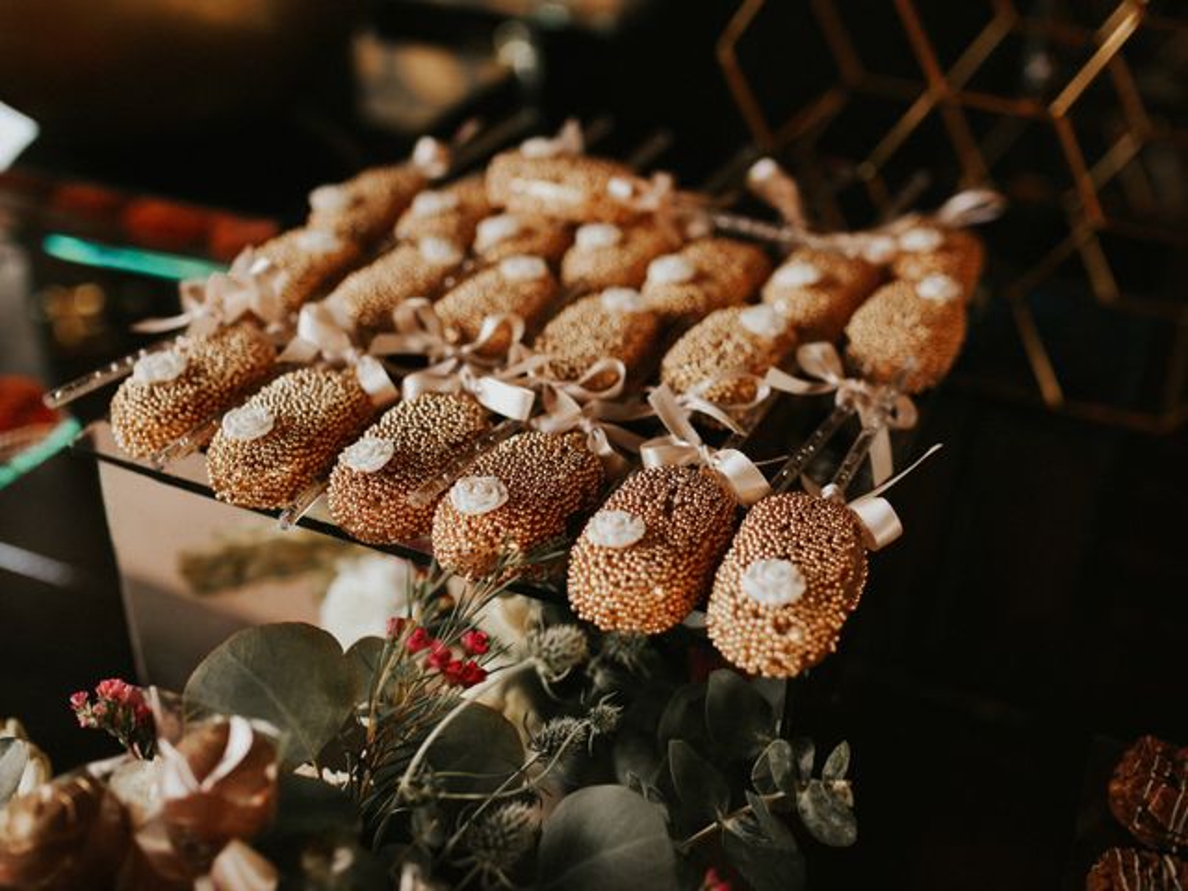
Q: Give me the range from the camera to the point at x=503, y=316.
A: Approximately 32 in
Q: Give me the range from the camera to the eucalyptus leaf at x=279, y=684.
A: Approximately 25 in
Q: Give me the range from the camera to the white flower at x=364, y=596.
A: Approximately 31 in
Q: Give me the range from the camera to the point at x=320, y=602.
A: Approximately 32 in
